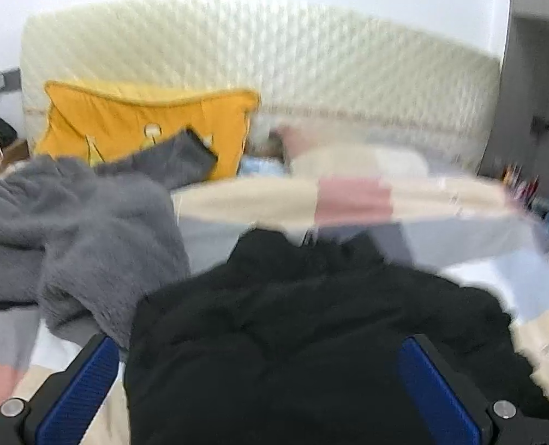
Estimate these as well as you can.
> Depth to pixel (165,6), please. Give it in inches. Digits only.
32
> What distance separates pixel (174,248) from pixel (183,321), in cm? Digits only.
18
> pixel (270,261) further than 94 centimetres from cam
no
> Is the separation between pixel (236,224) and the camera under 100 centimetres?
yes
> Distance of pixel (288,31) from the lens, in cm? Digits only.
90
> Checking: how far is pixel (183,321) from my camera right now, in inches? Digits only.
12
